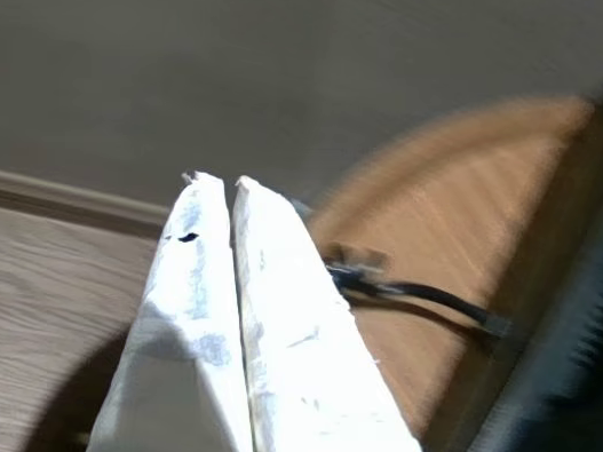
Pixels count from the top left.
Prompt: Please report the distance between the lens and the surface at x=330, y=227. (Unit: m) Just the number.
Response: 0.297

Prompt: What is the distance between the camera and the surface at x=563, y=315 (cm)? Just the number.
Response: 25.8

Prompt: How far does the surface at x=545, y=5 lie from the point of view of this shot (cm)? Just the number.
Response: 44.4

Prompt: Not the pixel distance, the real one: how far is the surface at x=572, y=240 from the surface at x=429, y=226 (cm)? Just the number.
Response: 5.0

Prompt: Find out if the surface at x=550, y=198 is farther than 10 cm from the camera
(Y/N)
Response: Y

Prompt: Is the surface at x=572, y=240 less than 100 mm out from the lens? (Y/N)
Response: N

